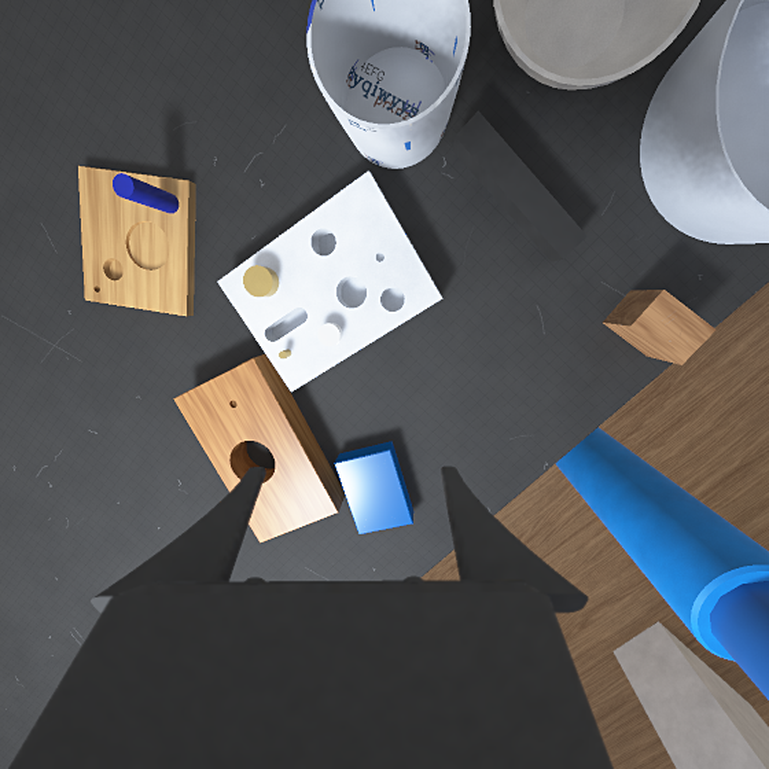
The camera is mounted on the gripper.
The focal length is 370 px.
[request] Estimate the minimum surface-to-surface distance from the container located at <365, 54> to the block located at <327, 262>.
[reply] 9 millimetres
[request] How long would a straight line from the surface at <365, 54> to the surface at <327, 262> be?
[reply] 129 millimetres
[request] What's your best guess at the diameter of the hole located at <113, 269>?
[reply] 16 millimetres
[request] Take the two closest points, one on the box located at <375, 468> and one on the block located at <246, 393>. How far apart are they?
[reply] 7 millimetres
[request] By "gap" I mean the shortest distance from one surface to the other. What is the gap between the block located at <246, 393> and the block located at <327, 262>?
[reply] 8 millimetres
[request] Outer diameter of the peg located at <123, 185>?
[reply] 14 millimetres
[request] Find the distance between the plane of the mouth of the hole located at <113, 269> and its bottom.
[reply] 6 millimetres
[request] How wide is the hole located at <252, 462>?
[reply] 37 millimetres
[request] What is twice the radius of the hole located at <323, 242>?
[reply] 17 millimetres
